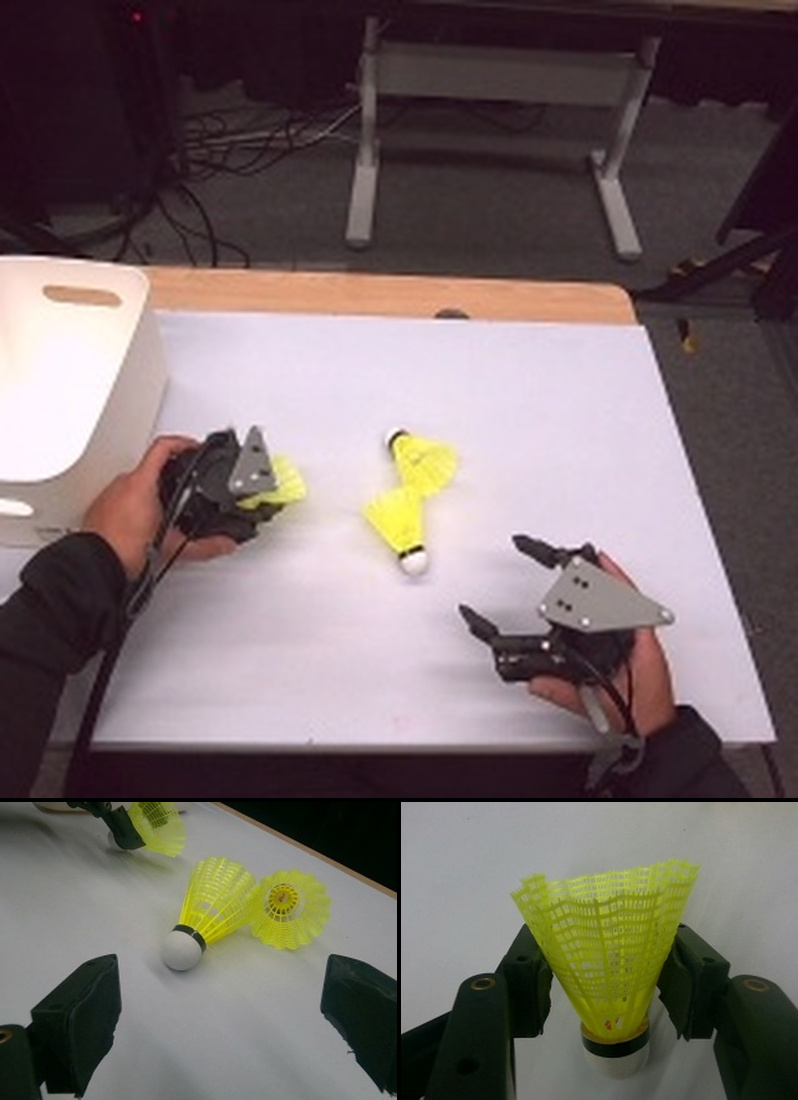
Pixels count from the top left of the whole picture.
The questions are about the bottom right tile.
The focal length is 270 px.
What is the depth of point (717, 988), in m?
0.077
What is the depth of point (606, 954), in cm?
7.7
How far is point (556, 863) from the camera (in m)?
0.156
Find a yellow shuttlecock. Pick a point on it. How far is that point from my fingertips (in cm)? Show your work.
Where the fingertips would meet: at (609, 966), depth ≈ 11.2 cm
Yellow shuttlecock: at (607, 956), depth ≈ 7.8 cm
Ahead = object depth - fingertip depth = 7.8 - 11.2 = -3.4 cm
Right of the fingertips ≈ -0.4 cm
Down from the fingertips ≈ -0.5 cm
Distance = sqrt(ahead^2 + right^2 + down^2) = sqrt((-3.4)^2 + (-0.4)^2 + (-0.5)^2) = 3.5 cm
